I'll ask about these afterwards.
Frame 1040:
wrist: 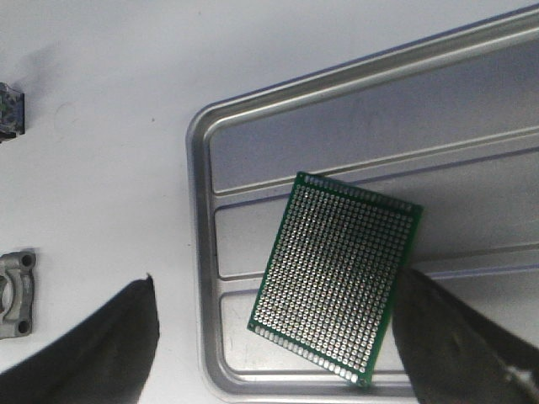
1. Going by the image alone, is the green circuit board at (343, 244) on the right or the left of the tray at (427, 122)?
left
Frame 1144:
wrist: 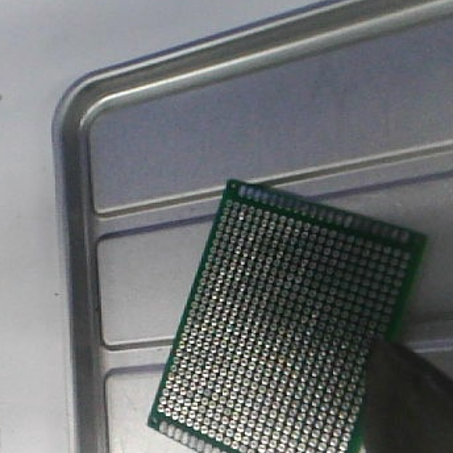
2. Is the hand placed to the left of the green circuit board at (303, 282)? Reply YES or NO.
YES
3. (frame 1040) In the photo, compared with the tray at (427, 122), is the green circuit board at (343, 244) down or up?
down
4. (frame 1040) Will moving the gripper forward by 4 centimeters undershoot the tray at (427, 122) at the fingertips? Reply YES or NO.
YES
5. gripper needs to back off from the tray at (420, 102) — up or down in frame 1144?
down
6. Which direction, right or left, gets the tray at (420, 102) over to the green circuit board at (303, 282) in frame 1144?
left
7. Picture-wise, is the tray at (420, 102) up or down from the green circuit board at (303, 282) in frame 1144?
up
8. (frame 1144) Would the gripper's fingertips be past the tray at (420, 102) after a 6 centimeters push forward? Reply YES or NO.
NO
